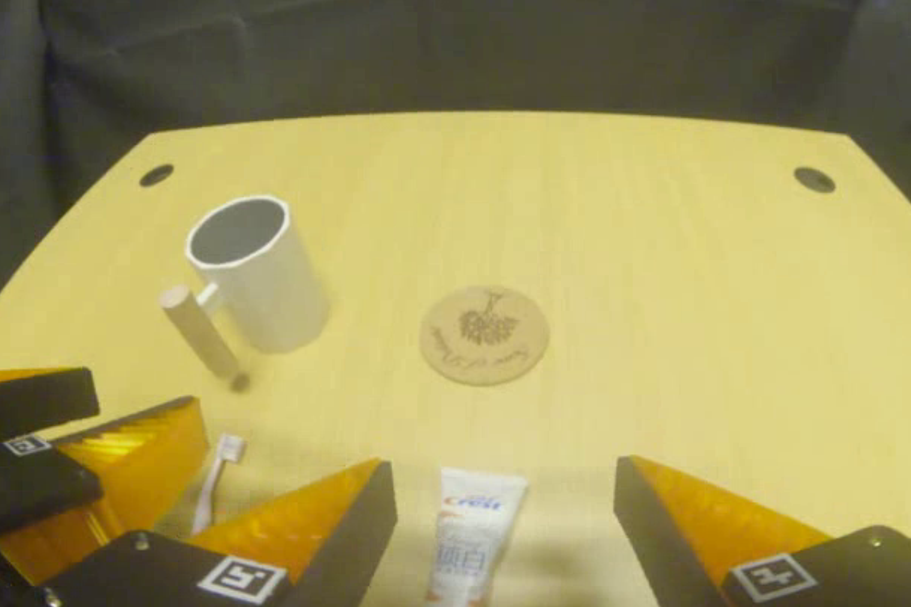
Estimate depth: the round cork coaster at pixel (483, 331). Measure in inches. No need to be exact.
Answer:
Its depth is about 13 in.
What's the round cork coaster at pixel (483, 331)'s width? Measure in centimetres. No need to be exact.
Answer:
Somewhere near 9 cm.
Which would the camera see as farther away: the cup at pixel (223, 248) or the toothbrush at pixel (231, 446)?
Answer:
It's the cup.
